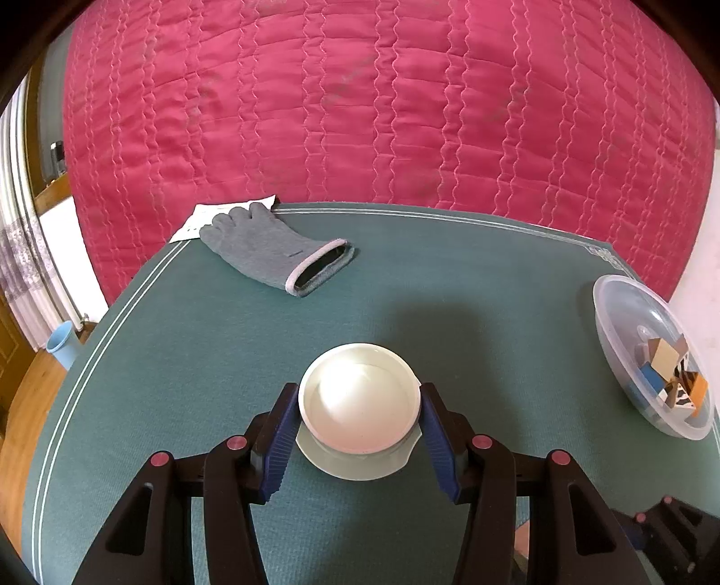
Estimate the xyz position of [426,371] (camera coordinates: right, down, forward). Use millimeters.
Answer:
(44, 37, 180)

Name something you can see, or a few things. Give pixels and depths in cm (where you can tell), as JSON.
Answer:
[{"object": "red quilted cover", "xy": [360, 113], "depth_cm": 30.8}, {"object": "grey glove", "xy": [270, 252], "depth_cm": 25.7}, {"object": "white paper", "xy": [198, 221], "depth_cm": 34.3}, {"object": "pale saucer", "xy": [356, 464], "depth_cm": 10.3}, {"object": "green table mat", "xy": [225, 360], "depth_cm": 18.0}, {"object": "blue cup", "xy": [61, 342]}]

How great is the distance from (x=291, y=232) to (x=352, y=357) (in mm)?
213

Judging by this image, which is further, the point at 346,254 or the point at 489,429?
the point at 346,254

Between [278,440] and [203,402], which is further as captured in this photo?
[203,402]

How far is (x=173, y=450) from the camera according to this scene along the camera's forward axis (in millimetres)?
126

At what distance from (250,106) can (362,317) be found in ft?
1.159

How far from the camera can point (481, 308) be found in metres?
0.228

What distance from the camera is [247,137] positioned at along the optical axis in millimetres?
323

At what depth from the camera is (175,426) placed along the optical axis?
0.139 metres

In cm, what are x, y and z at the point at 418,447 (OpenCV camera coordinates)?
(3.2, 7.4, 14.1)

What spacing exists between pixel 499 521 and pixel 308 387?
86 mm

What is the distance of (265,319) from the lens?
0.695 feet

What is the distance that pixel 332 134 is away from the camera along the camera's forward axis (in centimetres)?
32.8

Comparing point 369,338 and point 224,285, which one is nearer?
point 369,338

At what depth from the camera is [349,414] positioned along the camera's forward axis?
104 mm

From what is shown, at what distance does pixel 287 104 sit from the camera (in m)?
0.296

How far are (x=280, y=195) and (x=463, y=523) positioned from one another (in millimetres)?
441
